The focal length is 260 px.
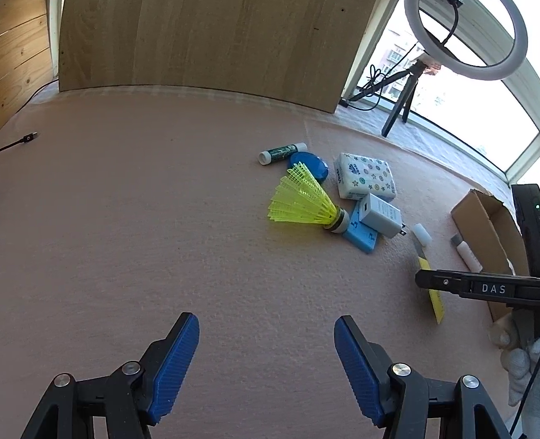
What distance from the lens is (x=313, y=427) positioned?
141mm

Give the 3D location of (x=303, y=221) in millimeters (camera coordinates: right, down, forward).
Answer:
(31, 2, 237)

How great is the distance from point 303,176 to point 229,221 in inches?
3.13

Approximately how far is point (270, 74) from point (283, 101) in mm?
59

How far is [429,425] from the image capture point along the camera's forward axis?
15.0cm

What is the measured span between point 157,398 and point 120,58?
0.49 metres

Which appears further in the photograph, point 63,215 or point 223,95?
point 223,95

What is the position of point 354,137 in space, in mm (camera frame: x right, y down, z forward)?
(144, -145, 411)

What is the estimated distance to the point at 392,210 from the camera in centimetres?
27.3

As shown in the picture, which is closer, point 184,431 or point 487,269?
point 184,431

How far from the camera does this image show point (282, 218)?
22.5 cm

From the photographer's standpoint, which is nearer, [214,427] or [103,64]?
[214,427]

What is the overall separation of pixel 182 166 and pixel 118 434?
0.861 ft

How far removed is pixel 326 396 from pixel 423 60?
0.59m

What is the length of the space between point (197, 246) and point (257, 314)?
0.252 feet

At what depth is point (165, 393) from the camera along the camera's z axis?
0.06 metres

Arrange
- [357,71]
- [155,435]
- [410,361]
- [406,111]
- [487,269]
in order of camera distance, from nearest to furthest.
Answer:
[155,435] → [410,361] → [487,269] → [357,71] → [406,111]

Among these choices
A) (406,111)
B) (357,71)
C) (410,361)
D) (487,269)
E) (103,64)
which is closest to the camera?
(410,361)

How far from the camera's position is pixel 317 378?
0.17 metres

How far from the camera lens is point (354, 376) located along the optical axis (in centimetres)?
8.0

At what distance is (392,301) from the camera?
0.23 metres

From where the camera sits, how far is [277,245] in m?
0.23

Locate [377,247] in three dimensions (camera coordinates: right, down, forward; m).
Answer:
(0.121, 0.029, 0.269)
